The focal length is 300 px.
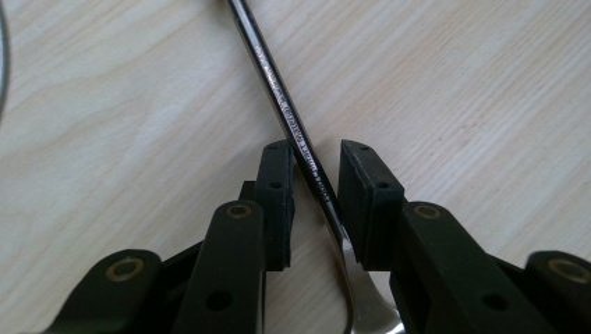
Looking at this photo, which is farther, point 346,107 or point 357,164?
point 346,107

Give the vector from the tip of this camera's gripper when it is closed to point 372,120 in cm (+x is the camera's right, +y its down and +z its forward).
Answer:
(2.0, -2.0, 0.4)

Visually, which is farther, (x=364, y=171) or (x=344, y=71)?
(x=344, y=71)

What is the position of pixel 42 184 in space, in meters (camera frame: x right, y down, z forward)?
(-0.090, 0.006, 0.106)

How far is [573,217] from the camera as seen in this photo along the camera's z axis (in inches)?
4.69

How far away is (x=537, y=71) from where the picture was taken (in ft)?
0.396

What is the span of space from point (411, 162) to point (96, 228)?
0.118 meters

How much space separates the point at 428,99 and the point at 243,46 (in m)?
0.074

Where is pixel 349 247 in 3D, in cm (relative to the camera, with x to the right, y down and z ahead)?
(1.6, 2.5, 9.3)

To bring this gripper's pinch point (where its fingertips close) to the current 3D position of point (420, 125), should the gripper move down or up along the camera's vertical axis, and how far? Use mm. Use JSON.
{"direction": "up", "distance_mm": 18}

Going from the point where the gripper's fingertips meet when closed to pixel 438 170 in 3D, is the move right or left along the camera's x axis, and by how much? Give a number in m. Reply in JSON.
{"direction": "right", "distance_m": 0.045}

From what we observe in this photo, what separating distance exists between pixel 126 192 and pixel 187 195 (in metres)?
0.022

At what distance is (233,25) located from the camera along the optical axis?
0.113 metres

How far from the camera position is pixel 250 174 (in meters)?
0.112

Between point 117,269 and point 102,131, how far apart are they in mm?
69

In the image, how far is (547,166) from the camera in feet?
0.391

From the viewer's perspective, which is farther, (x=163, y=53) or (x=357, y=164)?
(x=163, y=53)

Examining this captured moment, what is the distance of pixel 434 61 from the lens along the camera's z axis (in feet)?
0.387

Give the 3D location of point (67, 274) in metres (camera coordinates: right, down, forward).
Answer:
(-0.081, 0.038, 0.106)

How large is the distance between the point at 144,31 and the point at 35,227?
80 mm

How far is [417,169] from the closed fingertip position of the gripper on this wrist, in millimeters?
37

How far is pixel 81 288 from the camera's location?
54mm

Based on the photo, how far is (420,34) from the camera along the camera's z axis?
118 millimetres

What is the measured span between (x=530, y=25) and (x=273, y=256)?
0.445 feet

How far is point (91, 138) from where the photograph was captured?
10.8 centimetres
